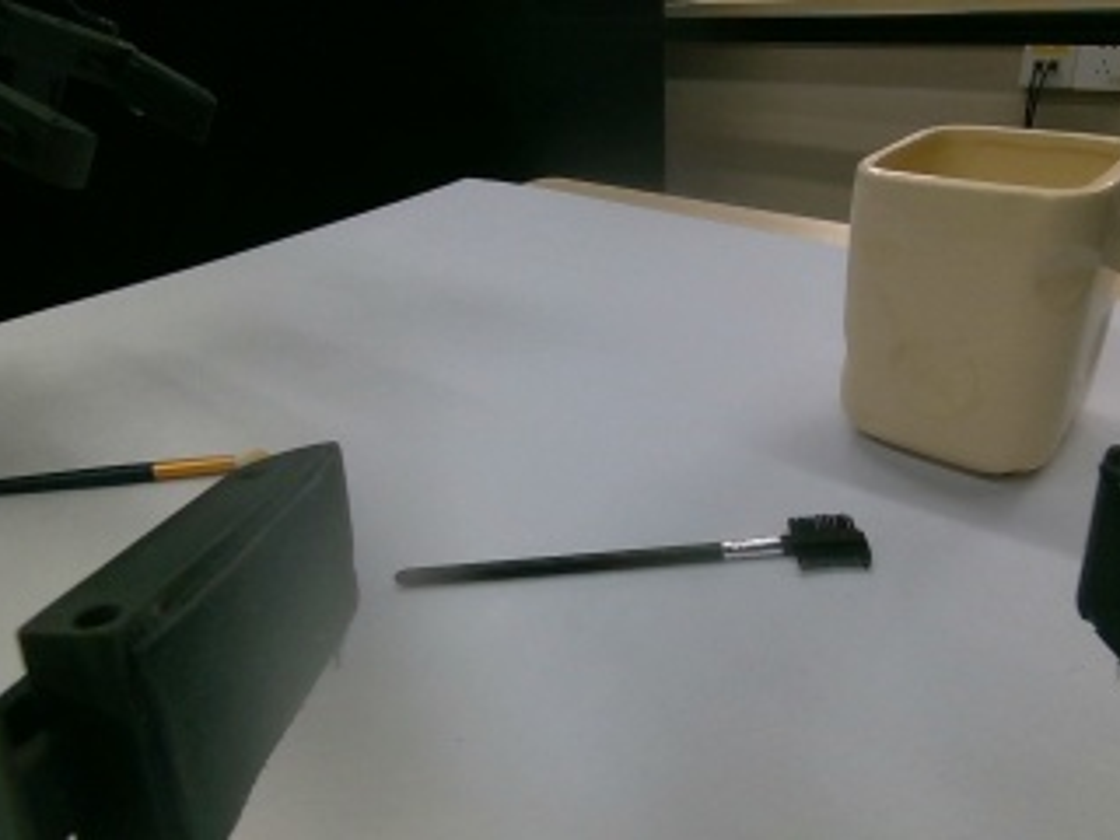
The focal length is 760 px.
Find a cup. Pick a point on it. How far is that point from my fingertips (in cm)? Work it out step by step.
Where the fingertips would meet: at (706, 475), depth ≈ 11.2 cm
Cup: at (988, 295), depth ≈ 24.5 cm
Ahead = object depth - fingertip depth = 24.5 - 11.2 = 13.3 cm
Right of the fingertips ≈ 10.2 cm
Down from the fingertips ≈ -4.8 cm
Total distance = √(ahead² + right² + down²) = √(13.3² + 10.2² + (-4.8)²) = 17.4 cm
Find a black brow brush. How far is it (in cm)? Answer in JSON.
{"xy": [631, 558], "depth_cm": 26.2}
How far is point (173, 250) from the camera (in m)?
0.96
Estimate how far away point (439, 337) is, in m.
0.43
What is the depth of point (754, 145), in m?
1.73
